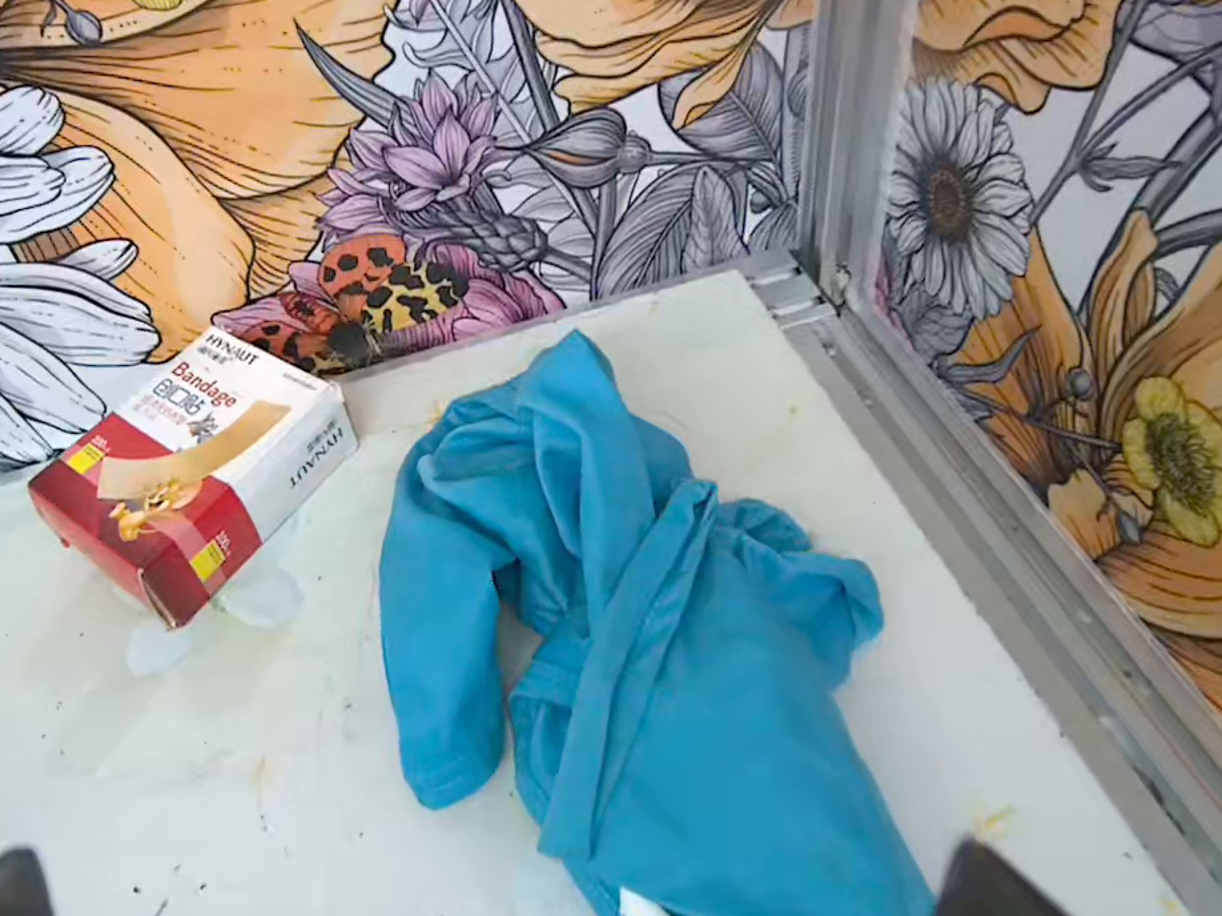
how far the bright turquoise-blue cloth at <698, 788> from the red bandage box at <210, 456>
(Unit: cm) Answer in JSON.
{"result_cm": 28.0}

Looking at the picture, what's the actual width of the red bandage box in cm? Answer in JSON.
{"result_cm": 13.2}

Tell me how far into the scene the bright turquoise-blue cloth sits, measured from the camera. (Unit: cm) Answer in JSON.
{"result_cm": 29.5}

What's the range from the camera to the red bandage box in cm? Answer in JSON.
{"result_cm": 45.6}

